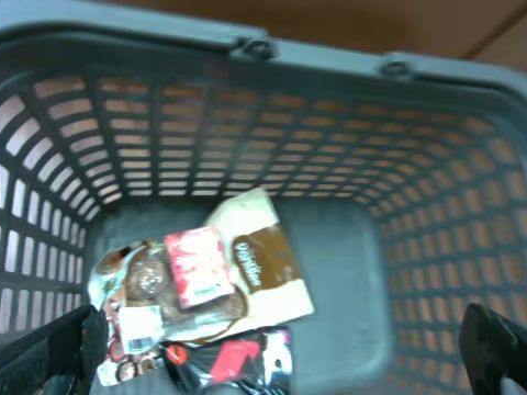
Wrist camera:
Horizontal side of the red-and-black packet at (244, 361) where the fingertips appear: right
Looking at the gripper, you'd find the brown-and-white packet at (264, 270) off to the left in this shot.
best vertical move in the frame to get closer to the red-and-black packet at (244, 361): down
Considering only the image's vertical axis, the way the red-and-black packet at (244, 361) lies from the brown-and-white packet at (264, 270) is down.
